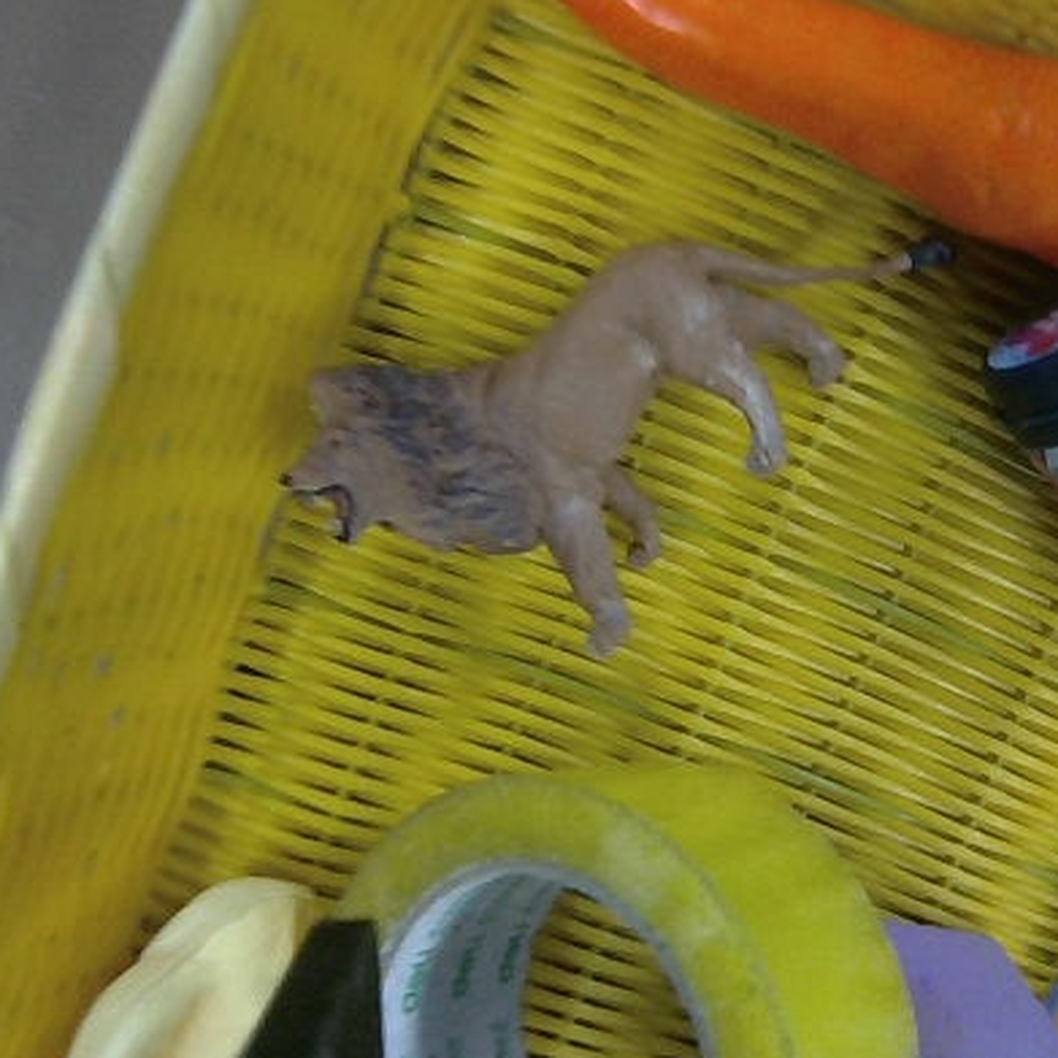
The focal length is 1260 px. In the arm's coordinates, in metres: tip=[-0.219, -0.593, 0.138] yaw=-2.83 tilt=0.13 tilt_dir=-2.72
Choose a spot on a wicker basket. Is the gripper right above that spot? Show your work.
Wicker basket: at (388, 155)
Spot straight below the gripper: (681, 818)
Offset right in the image ~ -0.050 m
Offset up in the image ~ 0.120 m
Image right, in the arm's axes = (cos(yaw), sin(yaw)) = (cos(-2.83), sin(-2.83)) = (-0.952, -0.307)
Image up, in the arm's axes = (-sin(yaw), cos(yaw)) = (0.307, -0.952)
Move = offset right * image right + offset up * image up = -0.050 * (-0.952, -0.307) + 0.120 * (0.307, -0.952) = (0.084, -0.099) m
Goal = tip + move = (-0.219, -0.593) + (0.084, -0.099) = (-0.135, -0.692) m
Distance to move = sqrt(0.084**2 + (-0.099)**2) = 0.130 m
Lined up (within 0.02 m)? 0.130 >= 0.02, so no
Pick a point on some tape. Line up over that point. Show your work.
Tape: at (761, 926)
Spot straight below the gripper: (681, 818)
Offset right in the image ~ 0.012 m
Offset up in the image ~ -0.015 m
Image right, in the arm's axes = (cos(yaw), sin(yaw)) = (cos(-2.83), sin(-2.83)) = (-0.952, -0.307)
Image up, in the arm's axes = (-sin(yaw), cos(yaw)) = (0.307, -0.952)
Move = offset right * image right + offset up * image up = 0.012 * (-0.952, -0.307) + (-0.015) * (0.307, -0.952) = (-0.016, 0.011) m
Goal = tip + move = (-0.219, -0.593) + (-0.016, 0.011) = (-0.235, -0.582) m
Distance to move = sqrt((-0.016)**2 + 0.011**2) = 0.019 m
Already lined up (within 0.02 m)? 0.019 < 0.02, so yes
